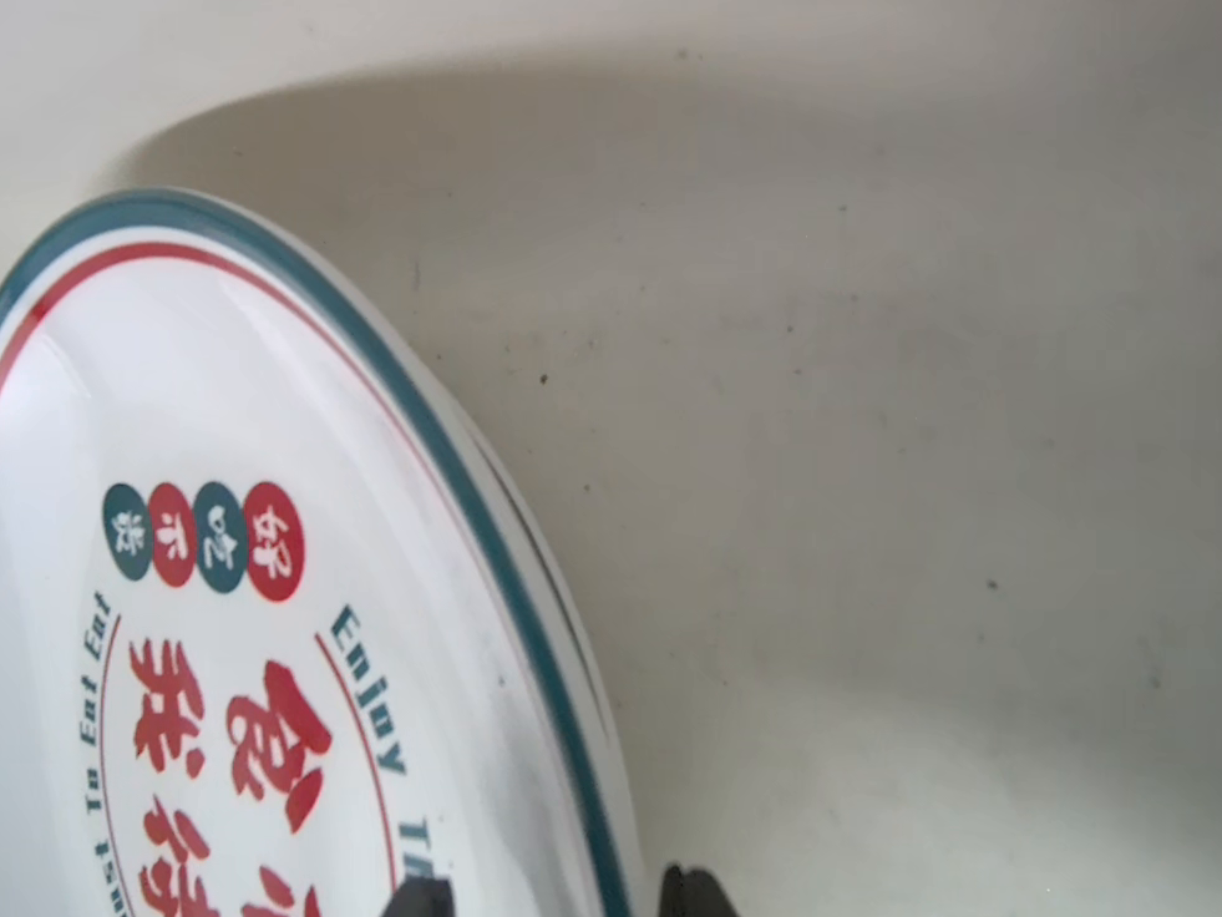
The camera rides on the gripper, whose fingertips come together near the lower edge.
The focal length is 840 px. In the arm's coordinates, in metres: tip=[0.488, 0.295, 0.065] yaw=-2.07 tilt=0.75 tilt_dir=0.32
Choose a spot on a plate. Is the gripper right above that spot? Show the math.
Plate: at (211, 418)
Spot straight below the gripper: (559, 895)
Gap right in the picture ≈ -0.072 m
Gap up in the picture ≈ 0.054 m
Picture right, in the arm's axes = (cos(yaw), sin(yaw)) = (cos(-2.07), sin(-2.07)) = (-0.479, -0.878)
Picture up, in the arm's axes = (-sin(yaw), cos(yaw)) = (0.878, -0.479)
Move = gap right × picture right + gap up × picture up = -0.072 × (-0.479, -0.878) + 0.054 × (0.878, -0.479) = (0.082, 0.037) m
Target = tip + move = (0.488, 0.295) + (0.082, 0.037) = (0.570, 0.332) m
Distance to move = √(0.082² + 0.037²) = 0.090 m
Lined up (within 0.02 m)? 0.090 ≥ 0.02, so no
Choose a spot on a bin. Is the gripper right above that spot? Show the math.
Bin: at (1000, 277)
Spot straight below the gripper: (559, 895)
Gap right in the picture ≈ 0.043 m
Gap up in the picture ≈ 0.069 m
Picture right, in the arm's axes = (cos(yaw), sin(yaw)) = (cos(-2.07), sin(-2.07)) = (-0.479, -0.878)
Picture up, in the arm's axes = (-sin(yaw), cos(yaw)) = (0.878, -0.479)
Move = gap right × picture right + gap up × picture up = 0.043 × (-0.479, -0.878) + 0.069 × (0.878, -0.479) = (0.040, -0.071) m
Target = tip + move = (0.488, 0.295) + (0.040, -0.071) = (0.528, 0.224) m
Distance to move = √(0.040² + (-0.071)²) = 0.081 m
Lined up (within 0.02 m)? 0.081 ≥ 0.02, so no
